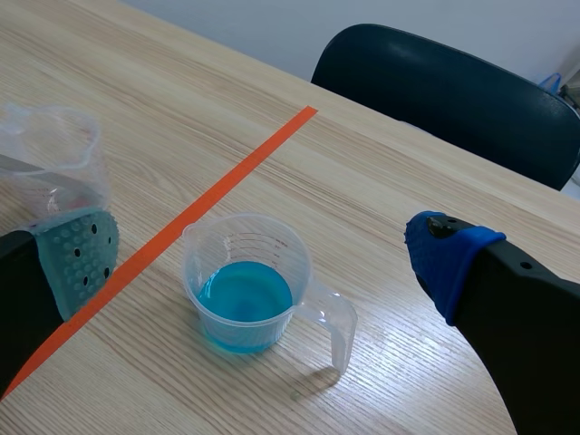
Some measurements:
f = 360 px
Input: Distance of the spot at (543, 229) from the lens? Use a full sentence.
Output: The range from the camera to the spot at (543, 229) is 43.9cm.
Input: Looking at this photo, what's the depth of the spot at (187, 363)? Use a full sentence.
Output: The camera sees the spot at (187, 363) at a depth of 28.6cm.
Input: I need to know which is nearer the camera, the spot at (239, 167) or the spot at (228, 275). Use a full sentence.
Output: Of the spot at (239, 167) and the spot at (228, 275), nearest the camera position is the spot at (228, 275).
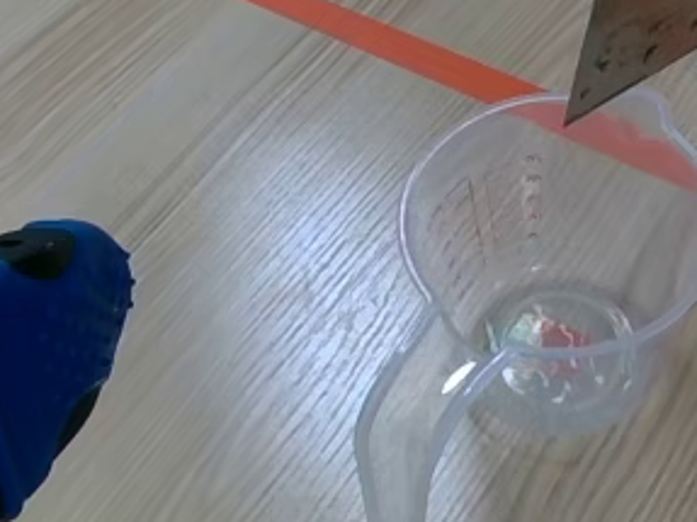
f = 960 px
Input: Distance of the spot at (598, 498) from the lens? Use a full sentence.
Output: The range from the camera to the spot at (598, 498) is 31.1cm.
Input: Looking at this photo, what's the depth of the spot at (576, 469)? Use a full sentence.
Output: The camera sees the spot at (576, 469) at a depth of 31.8cm.
